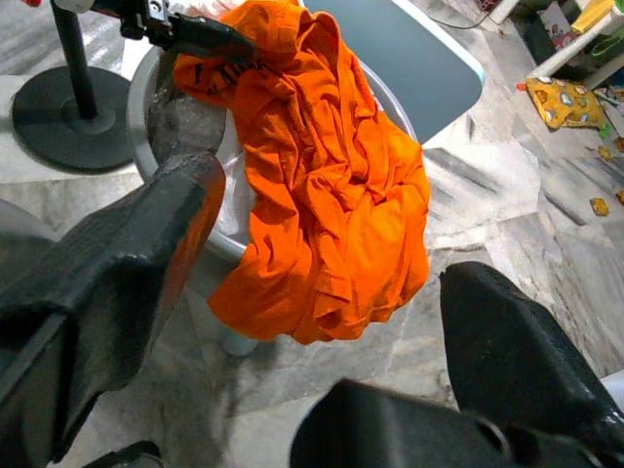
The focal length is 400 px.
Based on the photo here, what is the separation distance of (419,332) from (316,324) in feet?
2.446

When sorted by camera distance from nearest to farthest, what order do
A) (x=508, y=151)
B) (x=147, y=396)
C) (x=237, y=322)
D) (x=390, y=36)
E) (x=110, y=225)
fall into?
(x=110, y=225) < (x=237, y=322) < (x=390, y=36) < (x=147, y=396) < (x=508, y=151)

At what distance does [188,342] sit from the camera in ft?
2.723

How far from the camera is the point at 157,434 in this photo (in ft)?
2.442

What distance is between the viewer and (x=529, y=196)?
133.7 centimetres

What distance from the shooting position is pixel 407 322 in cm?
100.7

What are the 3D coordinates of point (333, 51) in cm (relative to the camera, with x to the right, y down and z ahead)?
(2.3, -17.5, 38.5)

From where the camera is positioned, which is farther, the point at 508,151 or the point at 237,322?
the point at 508,151

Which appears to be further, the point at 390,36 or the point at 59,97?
the point at 59,97

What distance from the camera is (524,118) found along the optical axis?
1.492 meters

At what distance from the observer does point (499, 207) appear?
1.266m

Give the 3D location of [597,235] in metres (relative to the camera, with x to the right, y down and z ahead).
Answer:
(1.012, 0.018, 1.383)

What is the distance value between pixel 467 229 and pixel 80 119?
1062 millimetres

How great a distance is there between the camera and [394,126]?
1.438ft

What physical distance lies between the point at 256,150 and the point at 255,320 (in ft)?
0.513

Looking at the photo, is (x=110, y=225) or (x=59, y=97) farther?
(x=59, y=97)

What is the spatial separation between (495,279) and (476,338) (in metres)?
0.014

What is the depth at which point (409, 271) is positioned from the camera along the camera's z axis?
394 millimetres

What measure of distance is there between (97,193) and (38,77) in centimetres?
30.5

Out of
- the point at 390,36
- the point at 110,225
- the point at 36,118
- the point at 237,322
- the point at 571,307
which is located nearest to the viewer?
the point at 110,225

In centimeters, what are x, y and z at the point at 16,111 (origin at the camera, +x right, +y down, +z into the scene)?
(-63.5, -25.7, 85.0)

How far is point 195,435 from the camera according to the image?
2.507ft

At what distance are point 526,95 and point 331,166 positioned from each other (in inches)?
59.99
